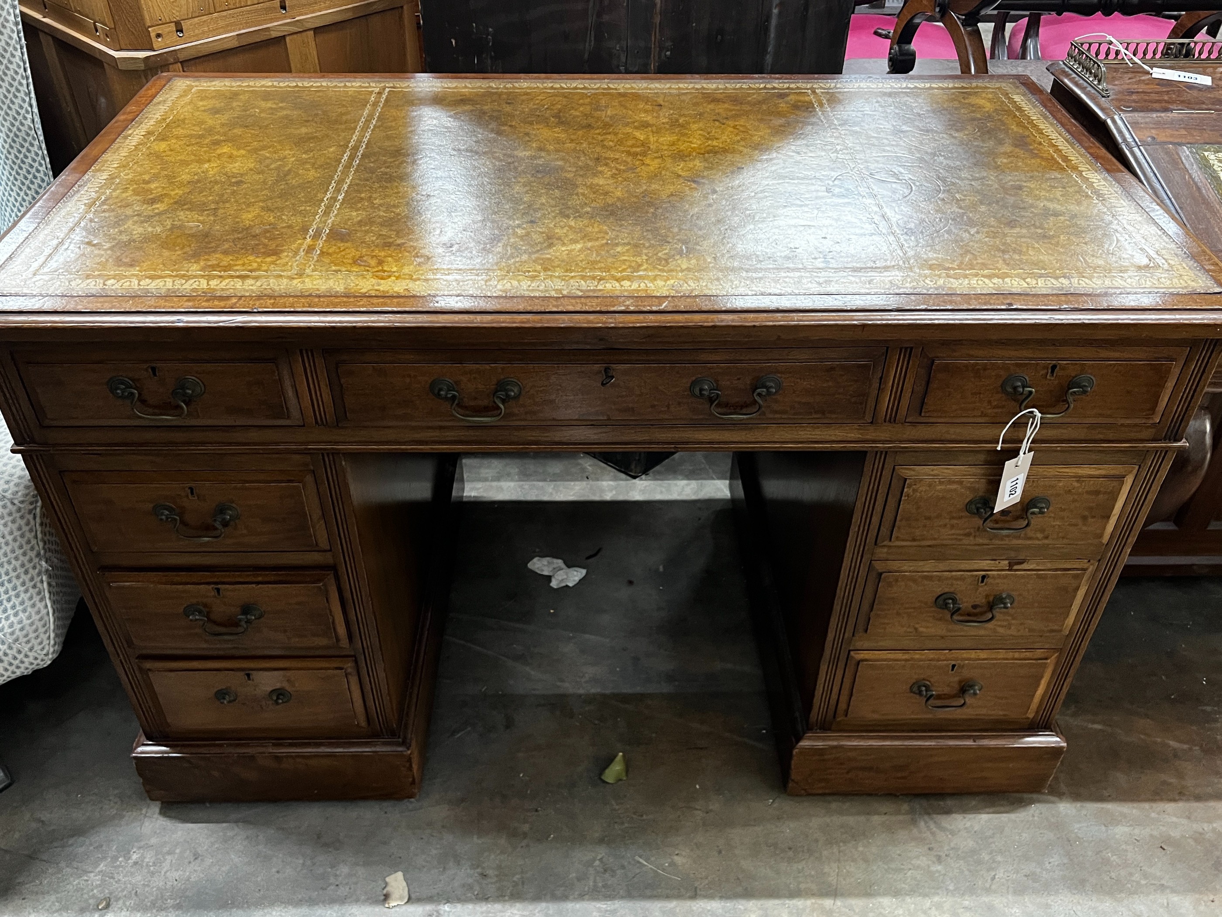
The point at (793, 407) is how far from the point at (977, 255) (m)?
About 0.255 m.
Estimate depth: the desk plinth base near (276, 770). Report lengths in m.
About 1.760 m.
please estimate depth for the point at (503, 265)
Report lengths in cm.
About 140.5 cm.
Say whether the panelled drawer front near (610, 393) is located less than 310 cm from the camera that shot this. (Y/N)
Y.
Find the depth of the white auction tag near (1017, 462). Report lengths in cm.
About 146.9 cm.
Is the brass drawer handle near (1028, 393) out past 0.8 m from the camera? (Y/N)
Y.
